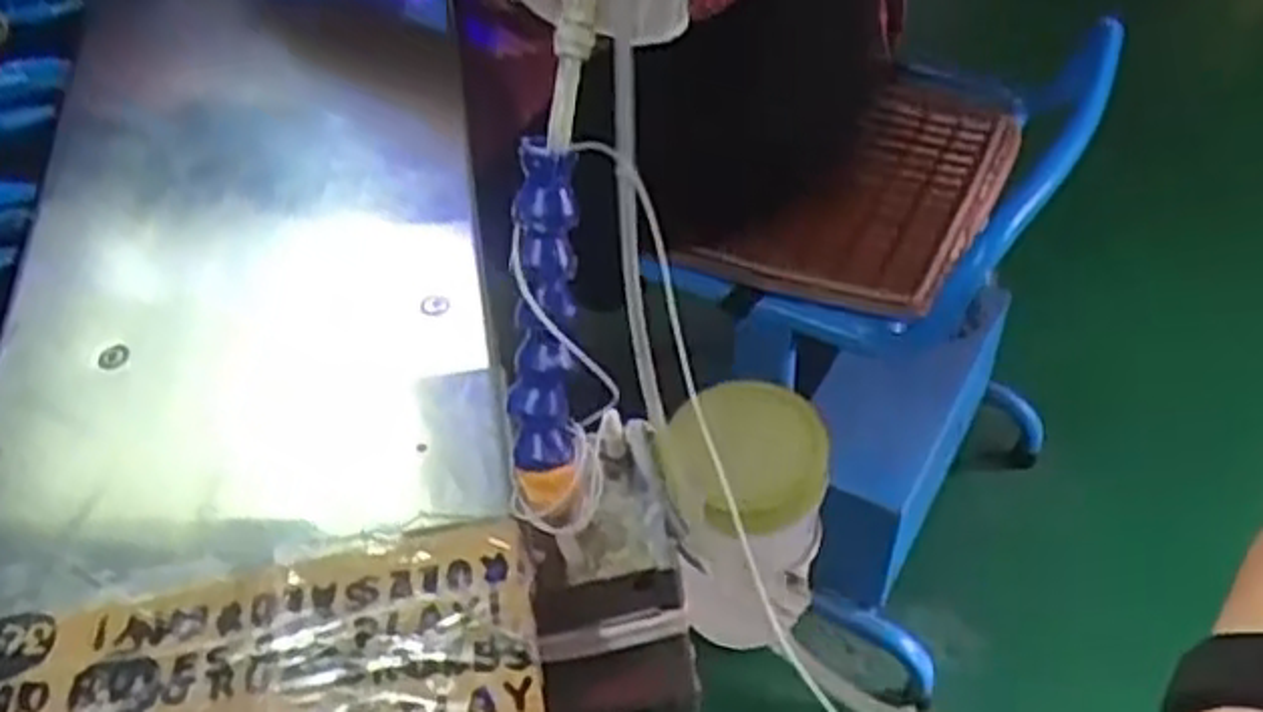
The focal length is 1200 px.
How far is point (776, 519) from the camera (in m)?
0.52
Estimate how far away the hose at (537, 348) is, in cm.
46.3
